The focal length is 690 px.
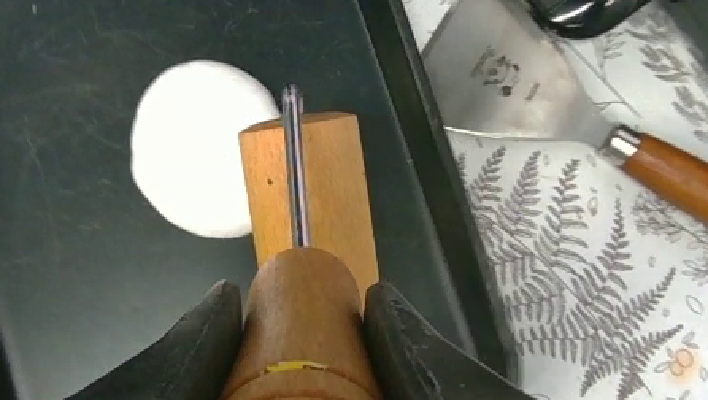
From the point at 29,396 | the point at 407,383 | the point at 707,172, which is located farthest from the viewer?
the point at 707,172

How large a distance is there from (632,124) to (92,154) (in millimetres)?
269

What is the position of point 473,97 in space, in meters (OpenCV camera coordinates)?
(0.058, -0.051, 0.345)

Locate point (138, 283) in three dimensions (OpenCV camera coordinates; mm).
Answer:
(-103, 40, 320)

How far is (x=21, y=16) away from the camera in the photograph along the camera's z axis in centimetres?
33.0

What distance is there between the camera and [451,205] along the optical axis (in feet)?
1.069

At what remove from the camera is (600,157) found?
35.3 centimetres

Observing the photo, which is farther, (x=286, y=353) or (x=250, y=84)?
(x=250, y=84)

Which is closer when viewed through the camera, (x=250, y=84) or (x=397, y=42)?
(x=250, y=84)

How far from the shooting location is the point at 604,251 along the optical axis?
1.138 ft

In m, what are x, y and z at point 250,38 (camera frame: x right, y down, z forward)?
(-0.052, -0.080, 0.341)

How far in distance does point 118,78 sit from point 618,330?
27.4cm

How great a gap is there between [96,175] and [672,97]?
0.957 feet

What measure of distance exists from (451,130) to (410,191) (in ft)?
0.120

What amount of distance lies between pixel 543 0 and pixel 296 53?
122mm

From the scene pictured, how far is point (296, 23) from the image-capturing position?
0.344 meters

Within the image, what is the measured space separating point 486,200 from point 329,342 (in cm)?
24.7

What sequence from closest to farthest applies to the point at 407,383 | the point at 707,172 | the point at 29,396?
the point at 407,383
the point at 29,396
the point at 707,172

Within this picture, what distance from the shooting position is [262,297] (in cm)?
13.5

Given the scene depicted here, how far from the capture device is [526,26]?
353mm

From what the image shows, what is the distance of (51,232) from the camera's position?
31.8 centimetres

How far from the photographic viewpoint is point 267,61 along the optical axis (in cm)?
34.0
